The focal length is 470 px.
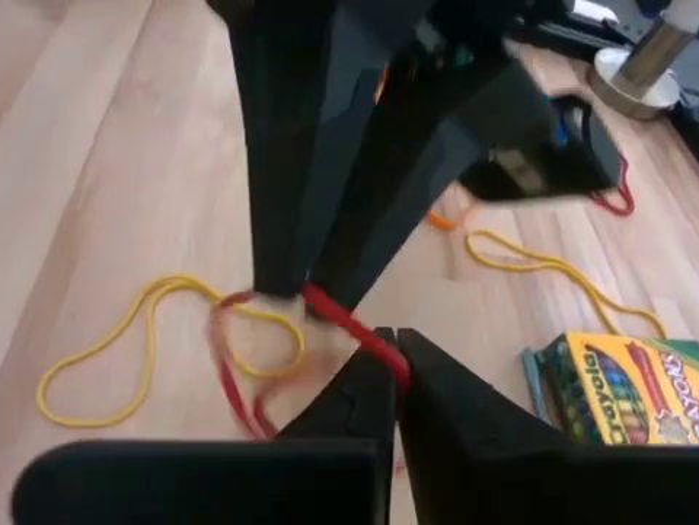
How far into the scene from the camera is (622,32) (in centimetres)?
55.0

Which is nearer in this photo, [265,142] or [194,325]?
[265,142]

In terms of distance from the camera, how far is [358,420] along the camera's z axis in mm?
63

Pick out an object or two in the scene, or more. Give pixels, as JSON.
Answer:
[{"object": "red rubber band", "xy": [233, 371]}]

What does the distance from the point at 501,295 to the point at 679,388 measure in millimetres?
104

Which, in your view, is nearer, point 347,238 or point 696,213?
point 347,238

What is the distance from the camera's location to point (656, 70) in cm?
47.0

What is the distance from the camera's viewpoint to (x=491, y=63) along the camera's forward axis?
0.368 ft

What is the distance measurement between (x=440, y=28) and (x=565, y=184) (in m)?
0.070

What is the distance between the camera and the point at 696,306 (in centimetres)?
33.4

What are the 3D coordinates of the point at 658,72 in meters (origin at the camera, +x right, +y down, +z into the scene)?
(0.317, -0.194, 0.472)

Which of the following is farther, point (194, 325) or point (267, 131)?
point (194, 325)

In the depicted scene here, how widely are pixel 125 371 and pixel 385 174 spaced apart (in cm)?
15.2

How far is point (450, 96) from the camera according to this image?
4.52 inches

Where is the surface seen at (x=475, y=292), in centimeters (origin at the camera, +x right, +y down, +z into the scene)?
(7.6, 1.8, 28.2)

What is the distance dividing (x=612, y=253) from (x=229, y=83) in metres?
0.303

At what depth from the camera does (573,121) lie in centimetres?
13.9

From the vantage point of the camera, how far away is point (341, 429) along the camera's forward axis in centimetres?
6.1
